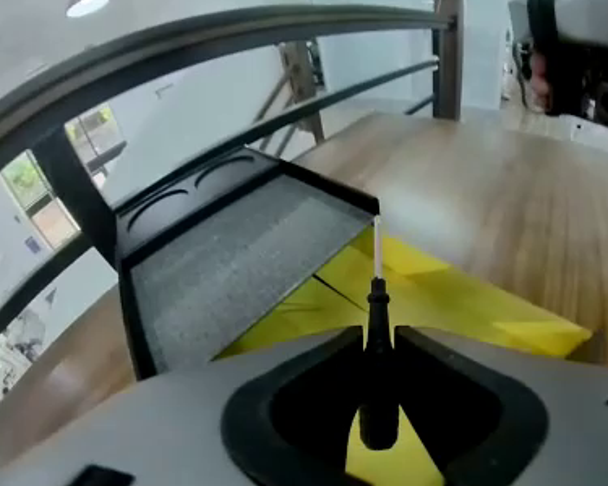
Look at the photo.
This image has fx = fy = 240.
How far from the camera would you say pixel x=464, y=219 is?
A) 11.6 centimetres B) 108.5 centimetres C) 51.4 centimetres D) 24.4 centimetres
D)

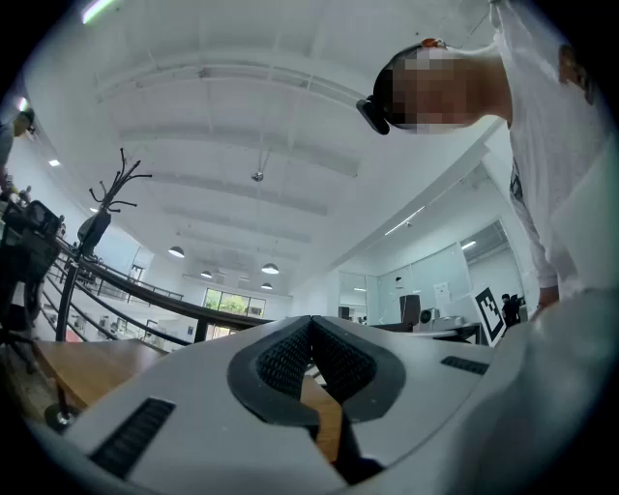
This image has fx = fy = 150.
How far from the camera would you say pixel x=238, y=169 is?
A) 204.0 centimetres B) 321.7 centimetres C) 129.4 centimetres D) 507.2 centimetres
B)

